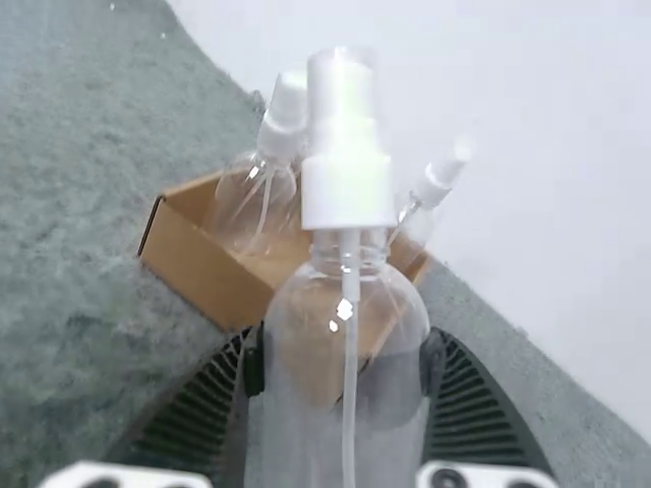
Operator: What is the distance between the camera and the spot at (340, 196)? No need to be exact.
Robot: Approx. 5 in.
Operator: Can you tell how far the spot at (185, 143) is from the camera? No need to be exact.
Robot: Approx. 16 in.
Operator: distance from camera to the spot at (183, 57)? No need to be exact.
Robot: Approx. 21 in.
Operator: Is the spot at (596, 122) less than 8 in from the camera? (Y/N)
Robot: N.
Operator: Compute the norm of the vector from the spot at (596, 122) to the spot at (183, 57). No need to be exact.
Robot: Approx. 17 in.
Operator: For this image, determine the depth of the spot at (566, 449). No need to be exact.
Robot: Approx. 13 in.
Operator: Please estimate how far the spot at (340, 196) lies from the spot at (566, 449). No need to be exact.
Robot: Approx. 13 in.
